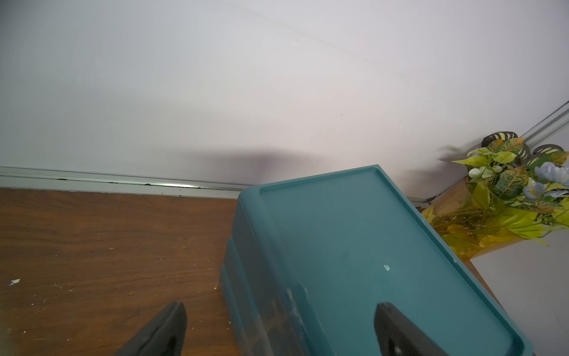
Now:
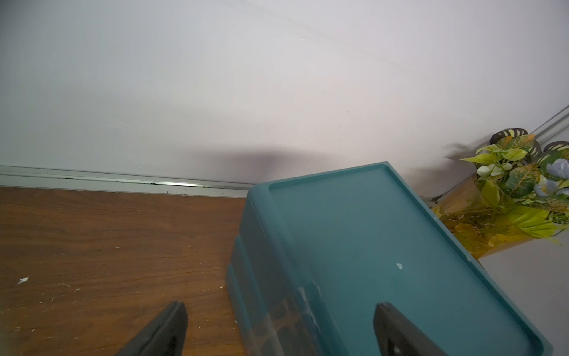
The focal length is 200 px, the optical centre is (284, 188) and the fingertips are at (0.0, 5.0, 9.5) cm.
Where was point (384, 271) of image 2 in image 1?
[371, 272]
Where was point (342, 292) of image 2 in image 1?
[329, 293]
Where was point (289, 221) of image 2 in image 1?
[278, 224]
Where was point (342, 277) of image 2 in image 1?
[329, 278]
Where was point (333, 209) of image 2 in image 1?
[322, 211]
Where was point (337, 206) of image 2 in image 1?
[326, 208]
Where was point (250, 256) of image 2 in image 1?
[241, 257]
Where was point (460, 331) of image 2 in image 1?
[444, 330]
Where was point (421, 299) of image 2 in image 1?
[407, 300]
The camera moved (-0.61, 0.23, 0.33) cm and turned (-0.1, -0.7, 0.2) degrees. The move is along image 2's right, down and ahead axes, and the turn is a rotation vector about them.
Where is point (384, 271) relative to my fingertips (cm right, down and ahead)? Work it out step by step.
In image 1: (371, 272)
Lens distortion: small
With the camera's turn undone = (371, 272) rotated by (0.1, 0.7, -0.2) degrees = (374, 272)
Shift in x = 374 − 384 = -10 px
Pixels from centre = 374 − 284 = 90 px
Depth = (focal length × move right − pixels from centre × move ahead) / shift = (200 × (-0.61) − 90 × 0.33) / (-10) = (-122 − 29.7) / (-10) = -151.7 / (-10) = 15.2 cm
Right of the camera ≈ 7.6 cm
Down from the camera ≈ 5.9 cm
From the fingertips = (right, down, depth) − fingertips = (7.6, 5.9, 15.2) − (0.0, 5.0, 9.5) = (7.6, 0.9, 5.7) cm
Between the fingers? no
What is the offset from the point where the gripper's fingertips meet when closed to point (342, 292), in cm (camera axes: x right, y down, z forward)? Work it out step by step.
In image 1: (329, 293)
Lens distortion: small
With the camera's turn undone = (329, 293) rotated by (0.1, 0.7, -0.2) degrees = (332, 293)
Shift in x = 332 − 342 = -10 px
Pixels from centre = 332 − 284 = 48 px
Depth = (focal length × move right − pixels from centre × move ahead) / shift = (200 × (-0.61) − 48 × 0.33) / (-10) = (-122 − 15.84) / (-10) = -137.84 / (-10) = 13.8 cm
Right of the camera ≈ 4.0 cm
Down from the camera ≈ 6.7 cm
From the fingertips = (right, down, depth) − fingertips = (4.0, 6.7, 13.8) − (0.0, 5.0, 9.5) = (4.0, 1.7, 4.3) cm
Between the fingers? no
